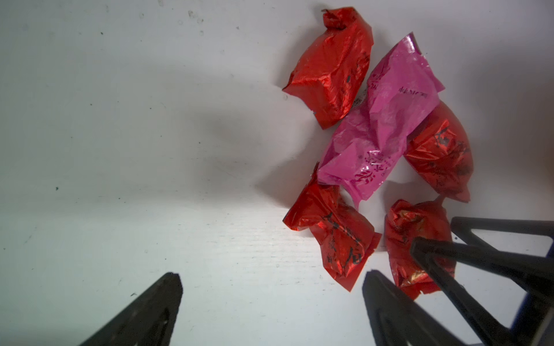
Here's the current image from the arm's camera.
What's the left/right, up/down, in/out move that gets the jaws onto the red bag near column 327, row 76?
3.8 cm to the right, 8.2 cm up, 9.1 cm forward

You're looking through the wrist camera. How would you move to aim straight at the pink tea bag near column 366, row 148?
6.6 cm to the right, 3.8 cm up

Is the gripper lined up with the red packet near column 343, row 231 to within 3.6 cm?
no

how far till the fingertips are even with the pink tea bag near column 366, row 148
roughly 7.0 cm

Along the approach direction, how far is the red packet near column 343, row 231 past the fingertips?
roughly 3.9 cm

